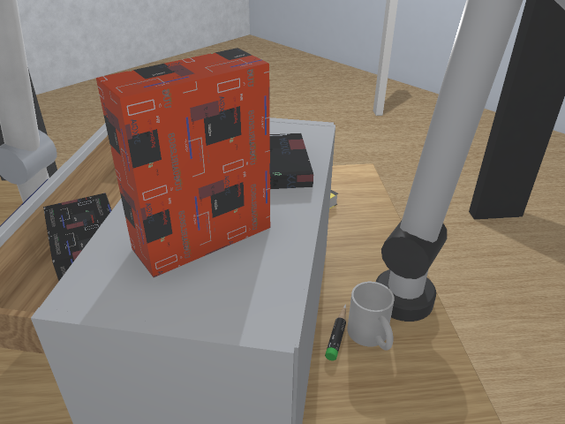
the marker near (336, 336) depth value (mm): 804
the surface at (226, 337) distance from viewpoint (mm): 475
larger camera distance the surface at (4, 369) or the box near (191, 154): surface at (4, 369)
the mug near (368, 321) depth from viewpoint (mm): 778
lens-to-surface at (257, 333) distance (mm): 480
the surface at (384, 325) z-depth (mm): 758
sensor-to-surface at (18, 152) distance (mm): 864
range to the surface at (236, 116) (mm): 502
